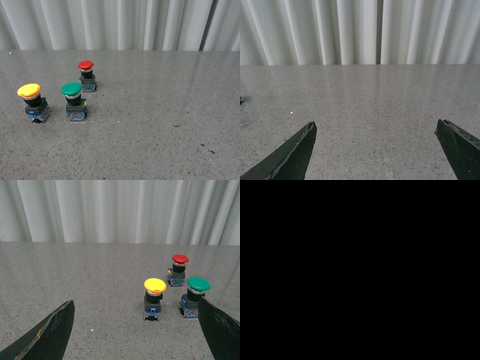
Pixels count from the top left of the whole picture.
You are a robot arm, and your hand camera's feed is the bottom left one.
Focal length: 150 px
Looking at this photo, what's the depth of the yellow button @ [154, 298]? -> 268mm
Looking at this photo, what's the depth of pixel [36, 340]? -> 63mm
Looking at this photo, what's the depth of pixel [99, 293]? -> 364mm
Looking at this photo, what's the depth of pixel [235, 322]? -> 75mm
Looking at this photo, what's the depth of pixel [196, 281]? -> 277mm
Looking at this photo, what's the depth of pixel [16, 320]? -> 287mm
